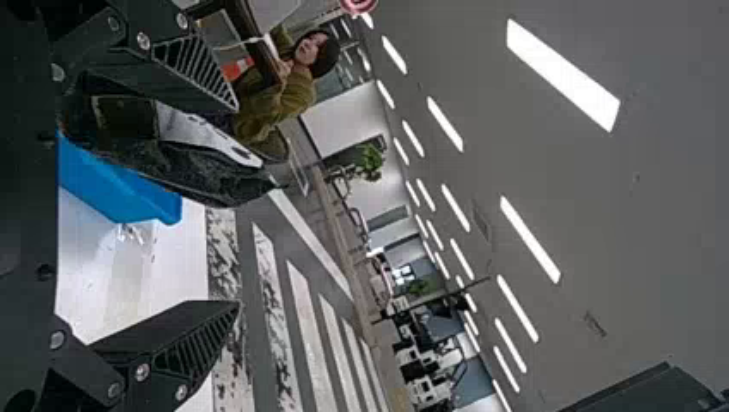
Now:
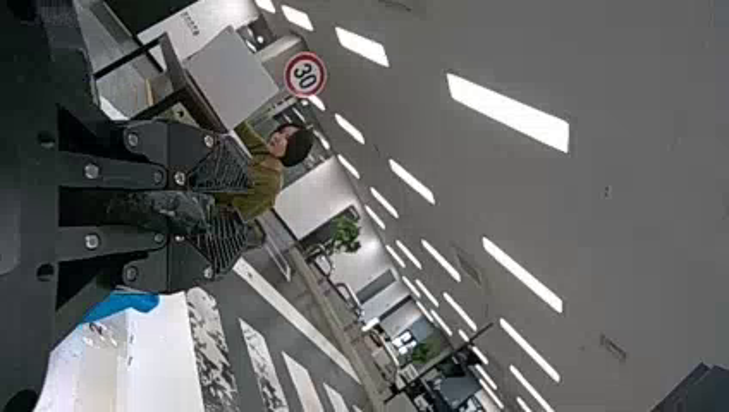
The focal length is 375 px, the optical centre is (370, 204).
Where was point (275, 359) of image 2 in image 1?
[279, 265]
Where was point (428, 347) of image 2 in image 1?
[425, 284]
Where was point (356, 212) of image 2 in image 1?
[384, 142]
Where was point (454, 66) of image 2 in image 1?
[519, 11]
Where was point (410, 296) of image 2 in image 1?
[418, 234]
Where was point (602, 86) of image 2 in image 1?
[671, 69]
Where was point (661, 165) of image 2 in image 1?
[703, 167]
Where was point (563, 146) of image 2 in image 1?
[607, 125]
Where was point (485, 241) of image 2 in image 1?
[503, 200]
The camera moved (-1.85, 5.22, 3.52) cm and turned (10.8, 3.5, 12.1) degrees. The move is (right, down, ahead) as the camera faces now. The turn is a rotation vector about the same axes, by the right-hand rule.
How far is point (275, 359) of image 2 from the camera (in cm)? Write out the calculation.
Match in image 1: (279, 265)
Lens distortion: small
With the camera's turn undone = (279, 265) rotated by (-10.8, -3.5, -12.1) degrees = (272, 364)
Disparity in y = 364 − 359 = 5 px, too small to triangulate
Estimated depth ≈ 336.9 cm
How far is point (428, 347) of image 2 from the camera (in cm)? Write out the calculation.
Match in image 1: (425, 284)
Lens distortion: small
With the camera's turn undone = (425, 284) rotated by (-10.8, -3.5, -12.1) degrees = (428, 348)
Disparity in y = 348 − 347 = 1 px, too small to triangulate
Estimated depth ≈ 886.3 cm
